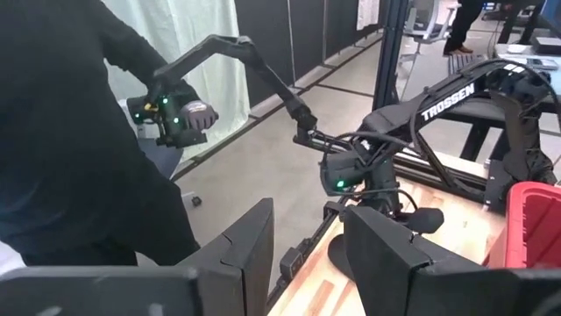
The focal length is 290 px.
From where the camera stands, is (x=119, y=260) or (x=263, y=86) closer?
(x=119, y=260)

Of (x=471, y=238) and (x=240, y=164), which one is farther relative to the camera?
(x=240, y=164)

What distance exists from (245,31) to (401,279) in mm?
2883

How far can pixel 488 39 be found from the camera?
316.3 cm

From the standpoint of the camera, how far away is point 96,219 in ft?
1.965

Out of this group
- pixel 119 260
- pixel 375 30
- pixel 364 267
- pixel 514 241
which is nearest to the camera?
pixel 364 267

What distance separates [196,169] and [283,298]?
6.240ft

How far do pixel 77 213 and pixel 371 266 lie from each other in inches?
25.65

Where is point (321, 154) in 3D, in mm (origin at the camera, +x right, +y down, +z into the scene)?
(334, -37, 2407)

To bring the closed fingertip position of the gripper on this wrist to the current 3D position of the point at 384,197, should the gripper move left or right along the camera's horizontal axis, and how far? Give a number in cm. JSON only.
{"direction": "right", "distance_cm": 17.0}

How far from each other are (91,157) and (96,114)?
0.271ft

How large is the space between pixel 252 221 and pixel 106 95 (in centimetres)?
59.1

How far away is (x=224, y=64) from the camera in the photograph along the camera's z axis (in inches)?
97.71

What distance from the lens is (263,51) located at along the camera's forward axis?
294.0cm

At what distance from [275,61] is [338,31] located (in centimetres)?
149.7

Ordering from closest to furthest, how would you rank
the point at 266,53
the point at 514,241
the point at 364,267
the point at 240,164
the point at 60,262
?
the point at 364,267
the point at 514,241
the point at 60,262
the point at 240,164
the point at 266,53

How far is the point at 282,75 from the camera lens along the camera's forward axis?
3350 millimetres

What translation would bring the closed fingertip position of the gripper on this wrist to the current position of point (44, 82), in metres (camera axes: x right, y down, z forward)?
(-0.378, -0.137, 0.328)

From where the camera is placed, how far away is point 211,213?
1923 millimetres

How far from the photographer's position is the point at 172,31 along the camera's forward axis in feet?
6.392

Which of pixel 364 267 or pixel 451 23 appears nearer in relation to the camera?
pixel 364 267

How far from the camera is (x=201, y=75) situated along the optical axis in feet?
7.589

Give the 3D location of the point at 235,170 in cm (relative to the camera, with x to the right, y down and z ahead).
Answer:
(-37.0, 9.1, 228.7)

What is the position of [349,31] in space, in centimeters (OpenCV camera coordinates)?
(104.3, -197.3, 437.6)

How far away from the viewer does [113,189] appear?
23.97 inches

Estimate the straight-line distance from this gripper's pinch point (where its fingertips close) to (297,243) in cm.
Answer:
165.4

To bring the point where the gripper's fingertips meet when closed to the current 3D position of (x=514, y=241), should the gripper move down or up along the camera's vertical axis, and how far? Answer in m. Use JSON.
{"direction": "down", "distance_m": 0.098}
